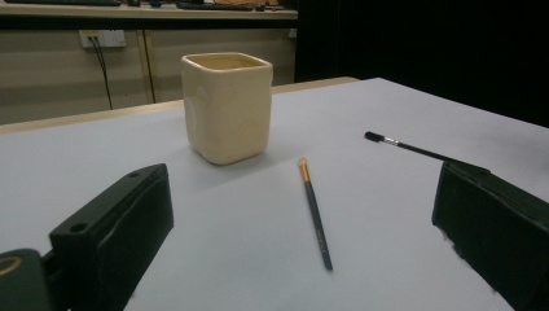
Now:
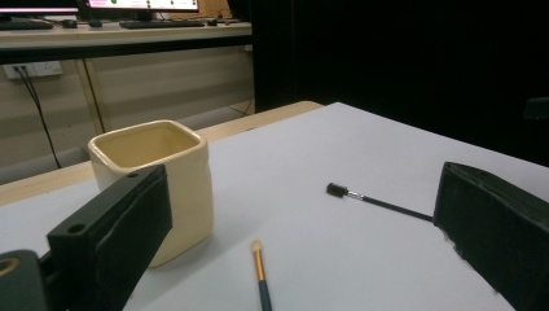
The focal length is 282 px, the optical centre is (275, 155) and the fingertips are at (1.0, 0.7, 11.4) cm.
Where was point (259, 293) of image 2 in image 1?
[305, 189]
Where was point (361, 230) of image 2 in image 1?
[394, 164]
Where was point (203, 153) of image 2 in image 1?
[269, 72]
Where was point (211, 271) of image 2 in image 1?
[264, 173]
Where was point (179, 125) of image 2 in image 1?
[248, 56]
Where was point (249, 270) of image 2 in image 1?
[296, 176]
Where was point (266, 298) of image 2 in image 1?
[310, 193]
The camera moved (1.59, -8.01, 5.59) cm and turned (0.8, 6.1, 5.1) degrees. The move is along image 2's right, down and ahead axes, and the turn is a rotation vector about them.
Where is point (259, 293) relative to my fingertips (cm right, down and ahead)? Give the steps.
Match in image 1: (305, 189)
Lens distortion: small
With the camera's turn undone = (305, 189) rotated by (-0.8, -6.1, -5.1) degrees = (278, 191)
Disparity in y = 191 - 293 = -102 px
Pixels from centre = 191 - 155 = 36 px
Depth = (focal length · move down - pixels from centre · move ahead) / disparity = (282 · (-8.01) - 36 · 5.59) / (-102) = (-2258.82 - 201.24) / (-102) = -2460.06 / (-102) = 24.1 cm
Right of the camera = (x - centre x) · depth / focal length = (259 - 275) · 24.1 / 282 = -1.4 cm
Down from the camera = (y - centre y) · depth / focal length = (293 - 155) · 24.1 / 282 = 11.8 cm
From the fingertips = (right, down, depth) - fingertips = (-1.4, 11.8, 24.1) - (1.0, 0.7, 11.4) = (-2.4, 11.1, 12.7) cm
Is that point where the fingertips would close? no
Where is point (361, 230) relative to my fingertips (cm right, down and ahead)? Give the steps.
Match in image 1: (394, 164)
Lens distortion: small
With the camera's turn undone = (394, 164) rotated by (-0.8, -6.1, -5.1) degrees = (361, 159)
Disparity in y = 159 - 230 = -71 px
Pixels from centre = 159 - 155 = 4 px
Depth = (focal length · move down - pixels from centre · move ahead) / disparity = (282 · (-8.01) - 4 · 5.59) / (-71) = (-2258.82 - 22.36) / (-71) = -2281.18 / (-71) = 32.1 cm
Right of the camera = (x - centre x) · depth / focal length = (361 - 275) · 32.1 / 282 = 9.8 cm
Down from the camera = (y - centre y) · depth / focal length = (230 - 155) · 32.1 / 282 = 8.5 cm
From the fingertips = (right, down, depth) - fingertips = (9.8, 8.5, 32.1) - (1.0, 0.7, 11.4) = (8.8, 7.8, 20.7) cm
Is that point where the fingertips would close? no
